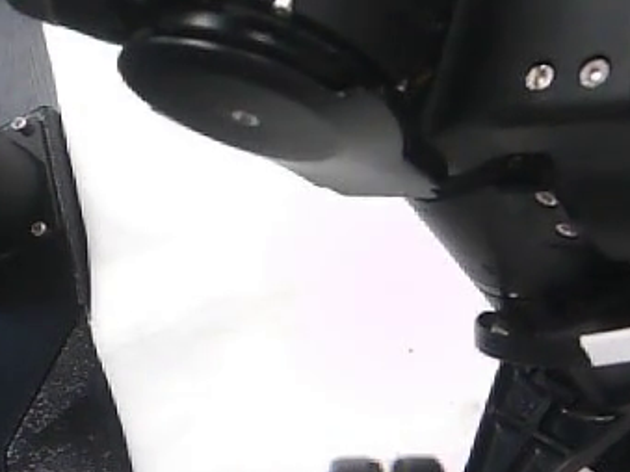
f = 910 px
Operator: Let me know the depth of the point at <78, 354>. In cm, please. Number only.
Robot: 48.5
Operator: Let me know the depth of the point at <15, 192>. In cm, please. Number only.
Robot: 50.4
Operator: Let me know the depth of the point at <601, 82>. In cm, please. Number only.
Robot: 15.3
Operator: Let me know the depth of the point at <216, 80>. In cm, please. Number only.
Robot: 15.9
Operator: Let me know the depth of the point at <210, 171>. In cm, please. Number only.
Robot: 49.3
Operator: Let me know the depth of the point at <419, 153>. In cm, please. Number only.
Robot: 17.7
